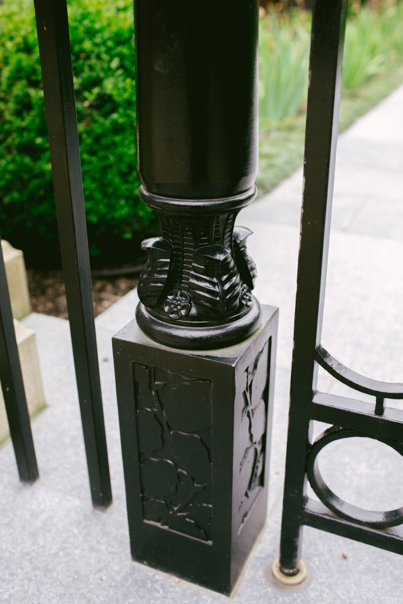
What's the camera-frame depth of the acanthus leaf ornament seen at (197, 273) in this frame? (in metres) 0.835
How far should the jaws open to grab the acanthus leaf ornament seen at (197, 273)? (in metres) 0.117
